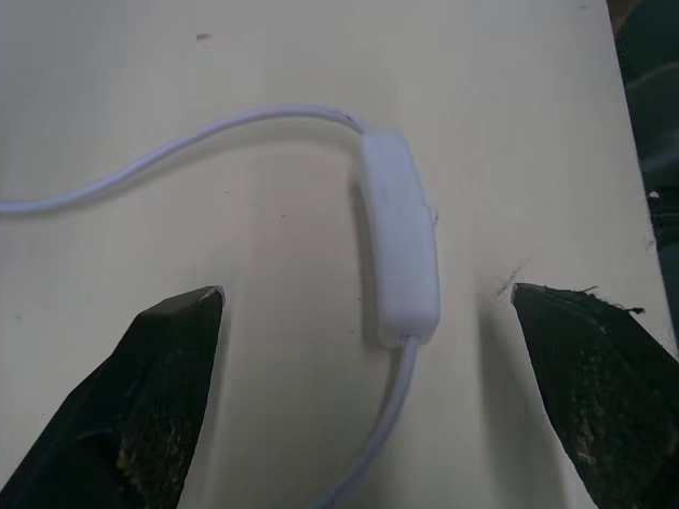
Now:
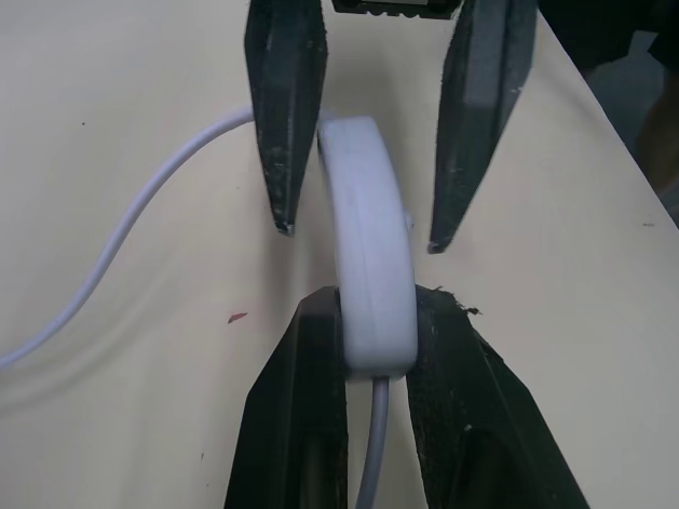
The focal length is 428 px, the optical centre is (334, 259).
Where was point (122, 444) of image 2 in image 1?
[87, 107]
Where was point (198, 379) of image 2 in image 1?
[155, 70]
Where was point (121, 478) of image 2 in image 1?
[84, 127]
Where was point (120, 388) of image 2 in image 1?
[90, 72]
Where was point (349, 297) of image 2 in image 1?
moved
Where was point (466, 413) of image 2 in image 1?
on the gripper
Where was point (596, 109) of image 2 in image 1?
out of view
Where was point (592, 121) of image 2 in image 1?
out of view
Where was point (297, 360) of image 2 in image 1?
on the gripper
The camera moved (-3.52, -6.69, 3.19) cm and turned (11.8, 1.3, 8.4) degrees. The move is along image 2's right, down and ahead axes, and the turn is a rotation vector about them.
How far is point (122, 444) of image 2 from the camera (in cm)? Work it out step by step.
In image 1: (87, 107)
Lens distortion: small
Without the rotation = (87, 107) rotated by (-11.8, -1.3, -8.4) degrees = (72, 236)
Disparity in y = 236 - 444 = -208 px
Pixels from centre = 236 - 259 = -23 px
Depth = (focal length * move down - pixels from centre * move ahead) / disparity = (428 * (-6.69) - (-23) * 3.19) / (-208) = (-2863.32 - (-73.37)) / (-208) = -2789.95 / (-208) = 13.4 cm
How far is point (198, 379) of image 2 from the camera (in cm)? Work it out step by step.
In image 1: (155, 70)
Lens distortion: small
Without the rotation = (155, 70) rotated by (-11.8, -1.3, -8.4) degrees = (136, 193)
Disparity in y = 193 - 379 = -186 px
Pixels from centre = 193 - 259 = -66 px
Depth = (focal length * move down - pixels from centre * move ahead) / disparity = (428 * (-6.69) - (-66) * 3.19) / (-186) = (-2863.32 - (-210.54)) / (-186) = -2652.78 / (-186) = 14.3 cm
